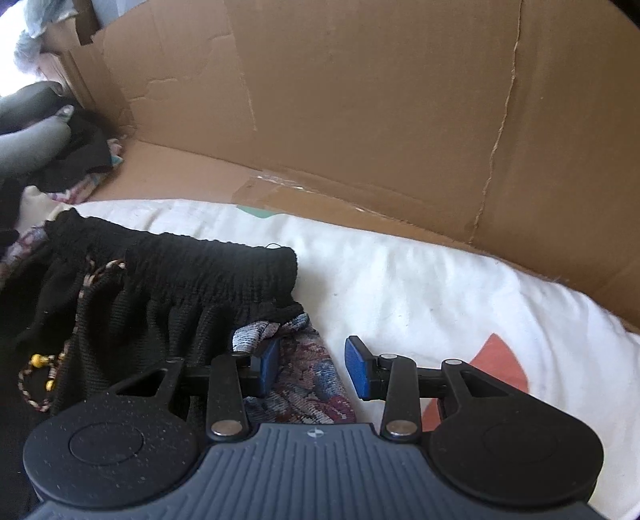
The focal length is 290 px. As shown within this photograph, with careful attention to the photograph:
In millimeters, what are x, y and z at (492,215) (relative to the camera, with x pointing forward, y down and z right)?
(149, -33, 102)

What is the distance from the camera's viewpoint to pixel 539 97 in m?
0.08

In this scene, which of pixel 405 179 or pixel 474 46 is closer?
pixel 474 46

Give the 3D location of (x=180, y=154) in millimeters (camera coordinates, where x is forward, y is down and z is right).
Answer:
(309, -140, -158)

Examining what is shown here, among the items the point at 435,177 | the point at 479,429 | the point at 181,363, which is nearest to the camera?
the point at 479,429

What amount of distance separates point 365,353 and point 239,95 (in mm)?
206

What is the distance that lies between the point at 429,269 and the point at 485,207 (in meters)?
0.05

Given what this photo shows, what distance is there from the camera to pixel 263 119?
20.7cm

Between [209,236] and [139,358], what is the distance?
100mm

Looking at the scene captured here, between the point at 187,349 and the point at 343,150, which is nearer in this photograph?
the point at 187,349

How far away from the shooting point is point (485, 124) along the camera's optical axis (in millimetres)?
113

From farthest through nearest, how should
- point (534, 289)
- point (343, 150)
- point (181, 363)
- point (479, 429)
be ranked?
point (343, 150) → point (534, 289) → point (181, 363) → point (479, 429)

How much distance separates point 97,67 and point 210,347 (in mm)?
435

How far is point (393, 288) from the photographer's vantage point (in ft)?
0.52

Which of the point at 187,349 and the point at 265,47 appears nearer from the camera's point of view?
the point at 187,349

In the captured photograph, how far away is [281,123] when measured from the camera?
19.9cm

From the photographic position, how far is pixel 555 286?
132mm

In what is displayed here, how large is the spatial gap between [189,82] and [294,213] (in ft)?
0.54

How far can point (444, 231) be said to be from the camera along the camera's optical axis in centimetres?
18.2

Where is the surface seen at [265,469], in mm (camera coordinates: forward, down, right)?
(45, 35, -9)

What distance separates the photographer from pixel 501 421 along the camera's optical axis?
0.172 ft

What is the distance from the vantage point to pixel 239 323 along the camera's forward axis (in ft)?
0.42
